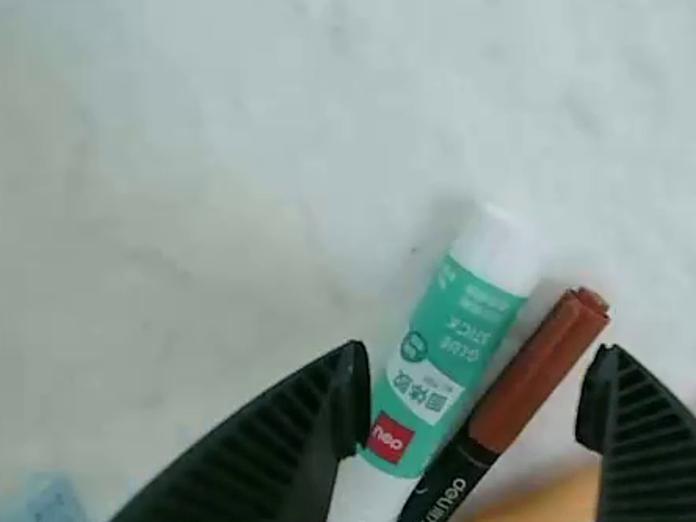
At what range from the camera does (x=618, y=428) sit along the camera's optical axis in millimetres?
101

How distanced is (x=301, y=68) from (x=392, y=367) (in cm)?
7.6

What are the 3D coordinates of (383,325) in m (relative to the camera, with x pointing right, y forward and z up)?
(0.009, 0.179, -0.016)

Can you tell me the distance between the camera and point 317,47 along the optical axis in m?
0.17

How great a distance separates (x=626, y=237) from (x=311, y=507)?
98 mm

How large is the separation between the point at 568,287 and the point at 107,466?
137 millimetres

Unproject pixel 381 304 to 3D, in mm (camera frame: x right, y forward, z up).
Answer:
(9, 179, -11)

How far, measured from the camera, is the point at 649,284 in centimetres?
16.1

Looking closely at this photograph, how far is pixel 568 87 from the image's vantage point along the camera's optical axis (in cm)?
15.9

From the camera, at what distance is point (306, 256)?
0.18 m

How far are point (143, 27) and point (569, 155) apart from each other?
0.11 meters

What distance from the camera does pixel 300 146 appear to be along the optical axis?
178 mm

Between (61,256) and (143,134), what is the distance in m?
0.04

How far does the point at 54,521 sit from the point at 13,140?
0.343ft

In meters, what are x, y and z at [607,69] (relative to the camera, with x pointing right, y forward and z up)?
(0.059, 0.157, 0.044)

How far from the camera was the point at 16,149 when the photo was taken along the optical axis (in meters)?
0.20

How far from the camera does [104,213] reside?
0.640ft

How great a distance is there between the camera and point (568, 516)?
171mm
